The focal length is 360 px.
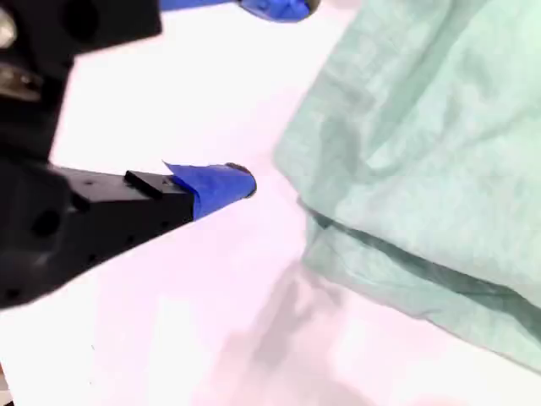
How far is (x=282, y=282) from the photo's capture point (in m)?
0.183

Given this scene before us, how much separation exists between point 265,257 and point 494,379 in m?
0.111

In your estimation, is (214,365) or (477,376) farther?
(214,365)

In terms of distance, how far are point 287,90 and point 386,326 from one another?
147mm

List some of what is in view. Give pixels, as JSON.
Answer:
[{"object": "shirt", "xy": [423, 152]}]

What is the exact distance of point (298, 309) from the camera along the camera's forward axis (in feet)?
0.572

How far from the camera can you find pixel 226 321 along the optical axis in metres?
0.201

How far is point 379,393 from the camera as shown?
14.3 centimetres

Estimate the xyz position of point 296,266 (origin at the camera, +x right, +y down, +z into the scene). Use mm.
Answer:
(3, 38, 180)

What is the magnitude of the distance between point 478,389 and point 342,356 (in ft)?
0.169

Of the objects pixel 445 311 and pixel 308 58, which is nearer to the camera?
pixel 445 311

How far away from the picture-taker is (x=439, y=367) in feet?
0.435

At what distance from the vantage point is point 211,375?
198 mm

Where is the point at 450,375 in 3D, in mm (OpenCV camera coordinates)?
(56, 69, 130)

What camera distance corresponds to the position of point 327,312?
0.165 meters

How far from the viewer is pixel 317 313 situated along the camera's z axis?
0.552 feet

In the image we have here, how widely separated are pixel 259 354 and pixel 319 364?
0.116ft
